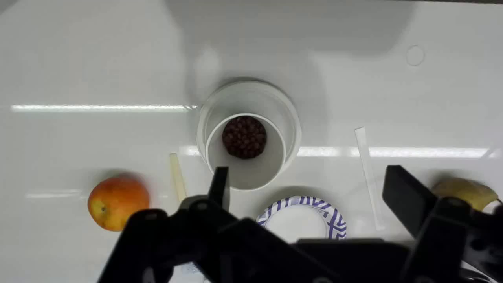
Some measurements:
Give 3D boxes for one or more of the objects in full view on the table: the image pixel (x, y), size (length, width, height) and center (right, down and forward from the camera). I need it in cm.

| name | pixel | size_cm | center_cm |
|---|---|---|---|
| white bowl | [262, 99] | [14.2, 11.5, 4.7] | [0.0, -2.2, 39.0] |

